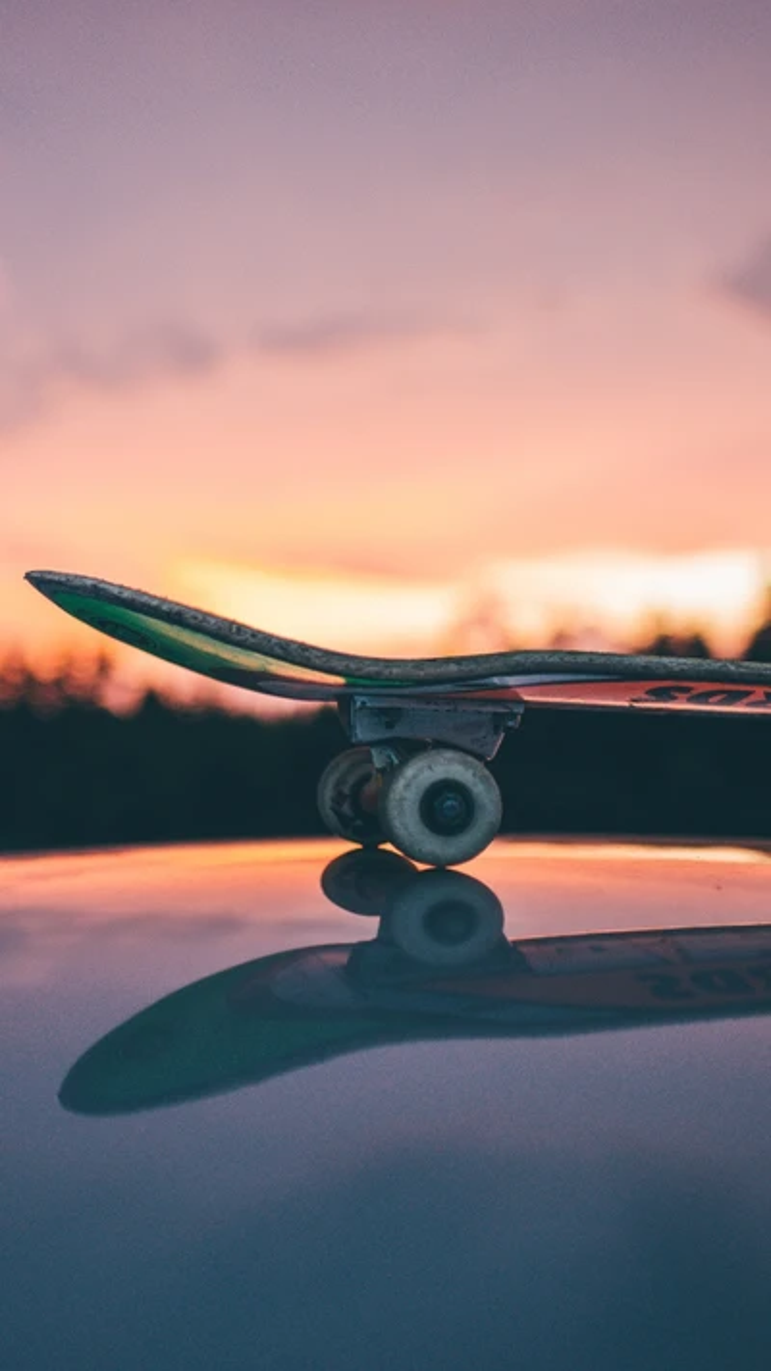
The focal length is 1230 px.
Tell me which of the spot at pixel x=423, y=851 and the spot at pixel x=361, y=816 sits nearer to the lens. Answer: That's the spot at pixel x=423, y=851.
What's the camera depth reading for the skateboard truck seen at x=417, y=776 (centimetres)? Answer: About 53.3 centimetres.
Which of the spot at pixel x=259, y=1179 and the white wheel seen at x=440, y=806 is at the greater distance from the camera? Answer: My answer is the white wheel seen at x=440, y=806.
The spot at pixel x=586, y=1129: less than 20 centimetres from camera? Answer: No.
